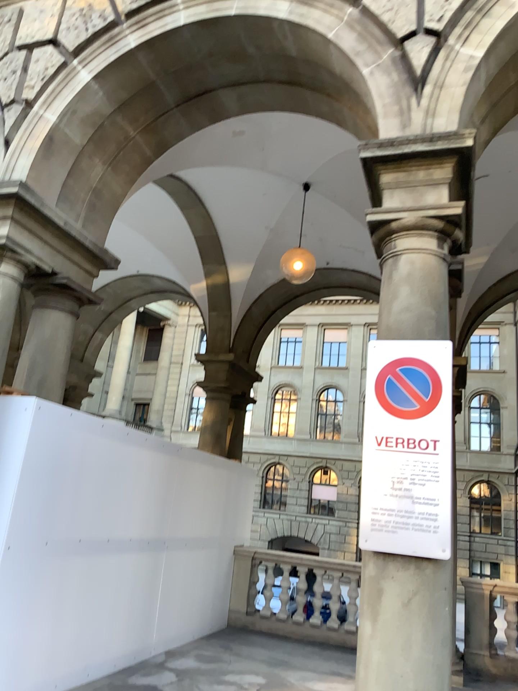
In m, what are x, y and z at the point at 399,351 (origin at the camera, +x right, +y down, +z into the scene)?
(0.71, 0.06, 2.86)

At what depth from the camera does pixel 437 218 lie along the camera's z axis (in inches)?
121

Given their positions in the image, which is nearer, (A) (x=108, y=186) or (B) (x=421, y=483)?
(B) (x=421, y=483)

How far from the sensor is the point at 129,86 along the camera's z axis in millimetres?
4523

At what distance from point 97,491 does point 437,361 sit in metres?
3.26

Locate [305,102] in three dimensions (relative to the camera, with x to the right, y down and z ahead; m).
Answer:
(0.38, -1.90, 4.61)

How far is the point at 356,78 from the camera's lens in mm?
3635

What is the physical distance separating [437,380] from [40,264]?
313 cm

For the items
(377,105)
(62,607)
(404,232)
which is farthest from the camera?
(62,607)

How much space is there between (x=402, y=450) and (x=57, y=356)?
3.09 metres

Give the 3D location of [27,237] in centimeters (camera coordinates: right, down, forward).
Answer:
(-172, -75, 425)

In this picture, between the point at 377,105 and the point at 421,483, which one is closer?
the point at 421,483

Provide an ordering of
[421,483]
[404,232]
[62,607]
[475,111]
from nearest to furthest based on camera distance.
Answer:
[421,483]
[404,232]
[475,111]
[62,607]

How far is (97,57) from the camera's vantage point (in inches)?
168

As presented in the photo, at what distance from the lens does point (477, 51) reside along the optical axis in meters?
3.31

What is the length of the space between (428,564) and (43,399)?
3.22m

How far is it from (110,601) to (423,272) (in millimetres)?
3850

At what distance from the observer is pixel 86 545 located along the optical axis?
15.3ft

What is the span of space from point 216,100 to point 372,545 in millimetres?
3792

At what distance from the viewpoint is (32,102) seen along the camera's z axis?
440 centimetres

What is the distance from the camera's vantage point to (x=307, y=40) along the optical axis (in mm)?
3967

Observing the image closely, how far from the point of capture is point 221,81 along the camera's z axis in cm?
471
